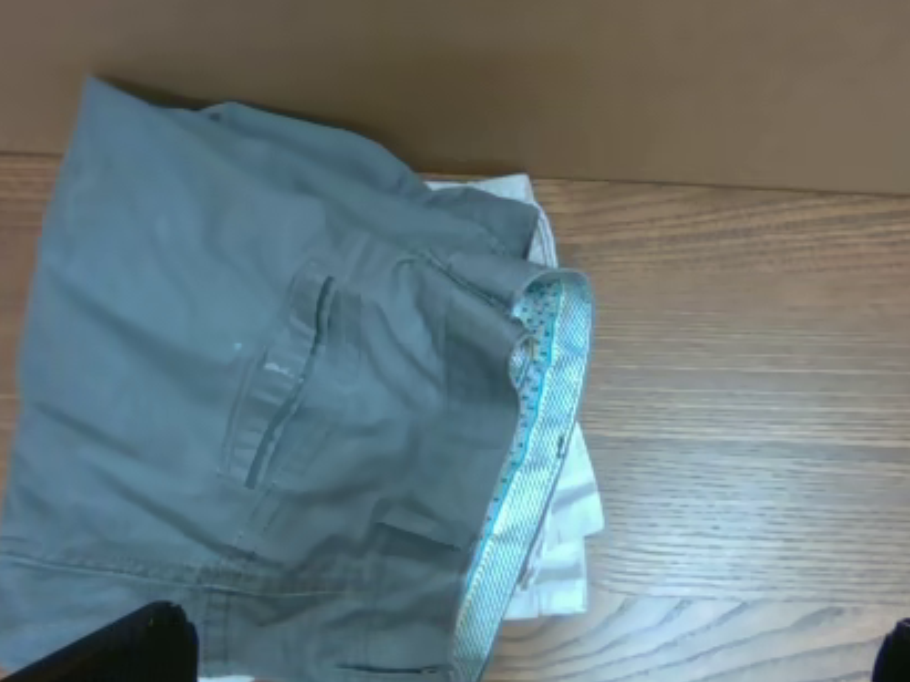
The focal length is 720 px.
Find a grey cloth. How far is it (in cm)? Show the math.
Pixel: (304, 364)
Edges: (238, 671), (347, 133)
Apparent size = sqrt((347 - 238)^2 + (671 - 133)^2) = 549 px
Physical size: about 25.8 cm
Depth = focal length * physical size / apparent size = 720 * 25.8 / 549 = 33.8 cm
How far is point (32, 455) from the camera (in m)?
0.327
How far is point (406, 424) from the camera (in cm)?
35.9
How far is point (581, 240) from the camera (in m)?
0.451
